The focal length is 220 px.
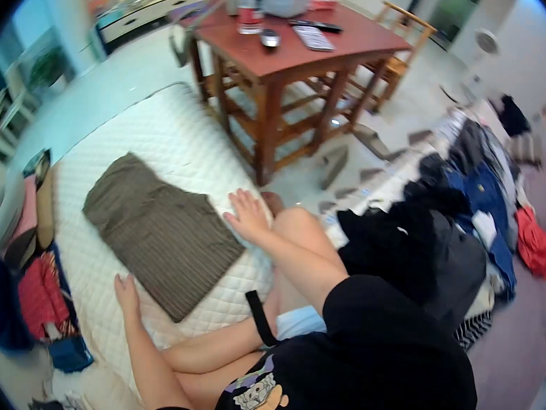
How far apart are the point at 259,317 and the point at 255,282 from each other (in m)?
0.095

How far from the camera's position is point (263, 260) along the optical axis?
20.99 inches

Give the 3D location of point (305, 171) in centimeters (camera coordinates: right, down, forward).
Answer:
(15.7, -16.4, 105.1)

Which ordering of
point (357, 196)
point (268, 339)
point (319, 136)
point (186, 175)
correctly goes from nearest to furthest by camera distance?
point (268, 339) → point (186, 175) → point (357, 196) → point (319, 136)

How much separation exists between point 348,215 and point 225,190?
0.345 meters

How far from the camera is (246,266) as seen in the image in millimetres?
519

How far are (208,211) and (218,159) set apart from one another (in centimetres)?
16.7

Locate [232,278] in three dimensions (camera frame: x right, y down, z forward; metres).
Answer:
(-0.101, 0.180, 0.508)

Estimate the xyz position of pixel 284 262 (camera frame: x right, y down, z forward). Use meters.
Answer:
(0.024, 0.122, 0.449)

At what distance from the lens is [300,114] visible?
47.26 inches

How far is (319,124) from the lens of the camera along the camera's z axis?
886mm

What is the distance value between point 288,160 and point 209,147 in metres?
0.456

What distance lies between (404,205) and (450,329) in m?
0.389

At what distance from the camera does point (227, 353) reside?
419mm

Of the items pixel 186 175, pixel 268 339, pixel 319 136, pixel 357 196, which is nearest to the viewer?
pixel 268 339

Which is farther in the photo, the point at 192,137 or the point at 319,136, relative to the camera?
the point at 319,136

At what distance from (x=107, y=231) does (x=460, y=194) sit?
109.8cm

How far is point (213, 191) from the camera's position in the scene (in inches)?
22.33

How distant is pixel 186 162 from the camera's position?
1.899 ft

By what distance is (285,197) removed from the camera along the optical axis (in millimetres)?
1062

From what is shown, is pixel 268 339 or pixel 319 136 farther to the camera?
pixel 319 136

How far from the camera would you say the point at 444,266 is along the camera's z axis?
40.5 centimetres
